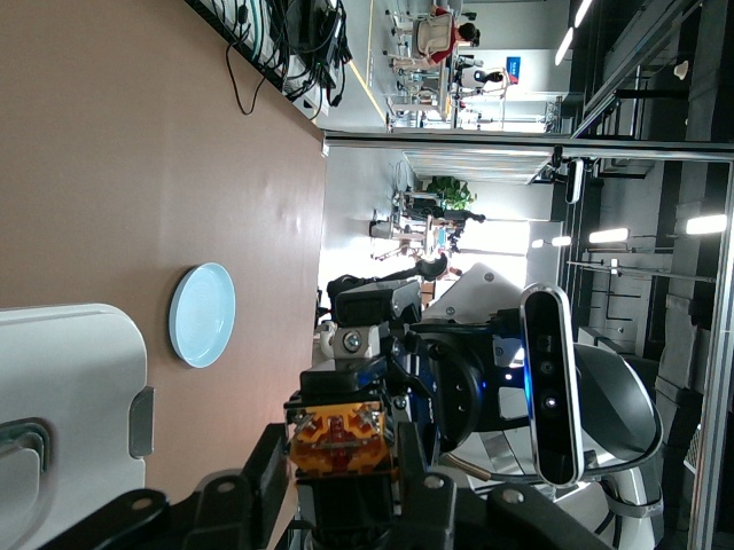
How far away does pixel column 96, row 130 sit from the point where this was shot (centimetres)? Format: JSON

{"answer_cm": 53.9}

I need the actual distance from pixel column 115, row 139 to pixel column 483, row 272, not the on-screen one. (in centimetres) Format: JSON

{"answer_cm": 51.2}

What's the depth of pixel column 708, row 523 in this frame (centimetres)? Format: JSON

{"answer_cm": 120.9}

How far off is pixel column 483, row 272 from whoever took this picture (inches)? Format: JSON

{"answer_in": 12.6}

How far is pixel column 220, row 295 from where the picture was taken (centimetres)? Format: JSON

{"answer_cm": 84.0}

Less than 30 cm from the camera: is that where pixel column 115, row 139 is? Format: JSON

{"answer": false}

